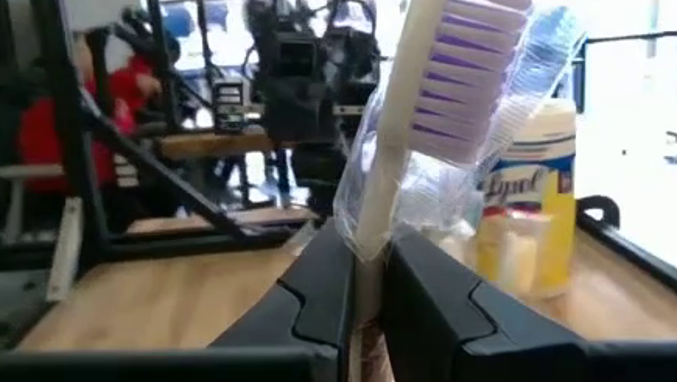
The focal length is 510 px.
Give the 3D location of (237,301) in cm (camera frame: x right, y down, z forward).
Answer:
(-12.2, 13.2, 61.6)

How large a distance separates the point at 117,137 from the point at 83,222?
13.5 cm

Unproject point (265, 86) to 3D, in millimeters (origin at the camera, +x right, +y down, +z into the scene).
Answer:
(-79, -113, 540)

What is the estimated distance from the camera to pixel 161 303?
0.625 m

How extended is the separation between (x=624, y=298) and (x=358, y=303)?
562 millimetres

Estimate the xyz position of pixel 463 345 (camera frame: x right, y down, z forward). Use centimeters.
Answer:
(1.5, 1.8, 6.2)

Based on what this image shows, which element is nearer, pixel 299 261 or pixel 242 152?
pixel 299 261

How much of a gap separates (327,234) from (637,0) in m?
5.208

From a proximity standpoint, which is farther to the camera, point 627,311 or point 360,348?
point 627,311

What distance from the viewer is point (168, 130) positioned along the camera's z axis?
1.865m

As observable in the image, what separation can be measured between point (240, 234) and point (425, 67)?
694mm

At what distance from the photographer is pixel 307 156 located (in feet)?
2.375

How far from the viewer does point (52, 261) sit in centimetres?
75.5

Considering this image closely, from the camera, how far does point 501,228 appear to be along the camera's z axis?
552 millimetres

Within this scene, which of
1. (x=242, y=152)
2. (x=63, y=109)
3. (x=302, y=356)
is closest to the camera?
(x=302, y=356)

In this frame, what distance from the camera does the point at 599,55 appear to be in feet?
14.469

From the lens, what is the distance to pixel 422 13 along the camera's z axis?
8.6 centimetres

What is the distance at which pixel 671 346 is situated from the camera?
3.8 cm

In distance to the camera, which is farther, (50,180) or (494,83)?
(50,180)

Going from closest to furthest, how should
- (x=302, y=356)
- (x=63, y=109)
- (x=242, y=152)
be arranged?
(x=302, y=356)
(x=63, y=109)
(x=242, y=152)

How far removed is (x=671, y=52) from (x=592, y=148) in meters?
1.355

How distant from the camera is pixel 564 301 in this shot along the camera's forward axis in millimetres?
559
